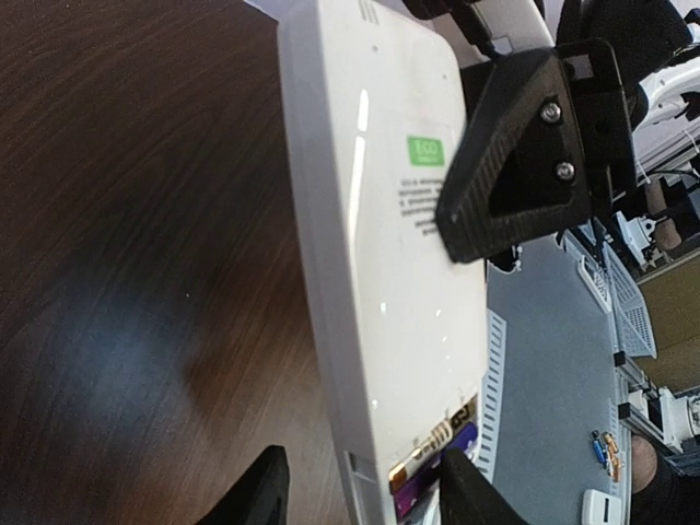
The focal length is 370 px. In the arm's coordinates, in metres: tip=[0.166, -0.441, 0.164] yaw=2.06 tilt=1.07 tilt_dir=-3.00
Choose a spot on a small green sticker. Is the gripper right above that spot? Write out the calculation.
Small green sticker: at (427, 150)
Spot straight below the gripper: (363, 464)
Error right in the picture: about -0.017 m (measured parallel to the ground, though from here the point appears right of the landing spot)
Error up in the picture: about 0.062 m
Picture right, in the arm's axes = (cos(yaw), sin(yaw)) = (cos(2.06), sin(2.06)) = (-0.470, 0.883)
Picture up, in the arm's axes = (-sin(yaw), cos(yaw)) = (-0.883, -0.470)
Move = error right * picture right + error up * picture up = -0.017 * (-0.470, 0.883) + 0.062 * (-0.883, -0.470) = (-0.047, -0.044) m
New position = tip + move = (0.166, -0.441) + (-0.047, -0.044) = (0.119, -0.485) m
Length of the move = sqrt((-0.047)^2 + (-0.044)^2) = 0.064 m
Lined up (within 0.02 m)? 0.064 >= 0.02, so no
